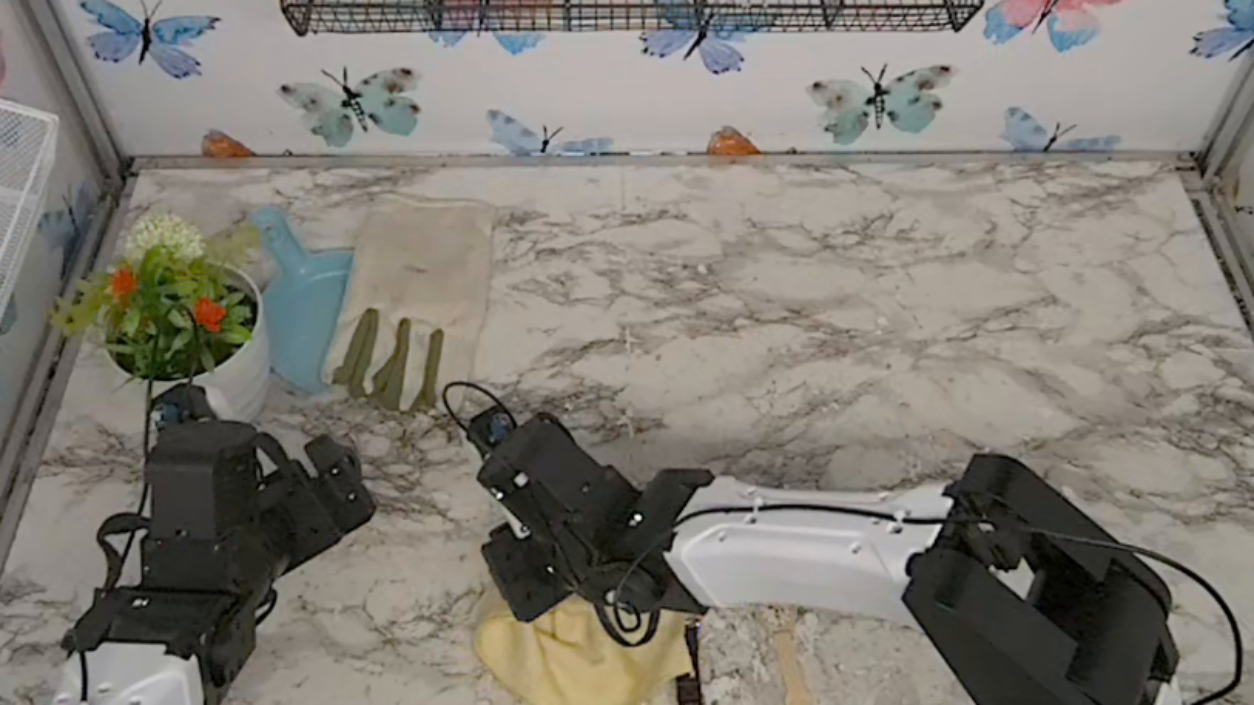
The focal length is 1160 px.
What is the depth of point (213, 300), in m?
0.933
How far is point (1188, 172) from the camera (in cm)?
125.4
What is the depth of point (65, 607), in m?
0.927
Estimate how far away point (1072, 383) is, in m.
1.064
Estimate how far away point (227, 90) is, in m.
1.206
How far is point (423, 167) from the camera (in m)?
1.237
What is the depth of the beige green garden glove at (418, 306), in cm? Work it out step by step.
Endpoints: (355, 298), (482, 313)
Actual size ≈ 11.9 cm
Apparent size = √((482 − 355)² + (313 − 298)²) = 128 px
Distance = focal length × actual size ÷ apparent size = 1160 × 11.9 ÷ 128 = 107.8 cm
